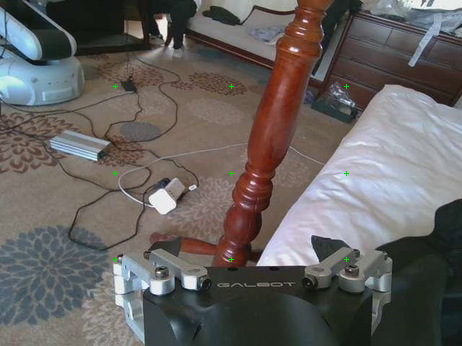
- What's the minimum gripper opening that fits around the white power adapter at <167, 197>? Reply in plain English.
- The span of the white power adapter at <167, 197> from edge to edge is 0.10 meters.
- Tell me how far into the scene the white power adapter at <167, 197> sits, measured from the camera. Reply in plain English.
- The camera's distance to the white power adapter at <167, 197> comes out to 1.21 meters.
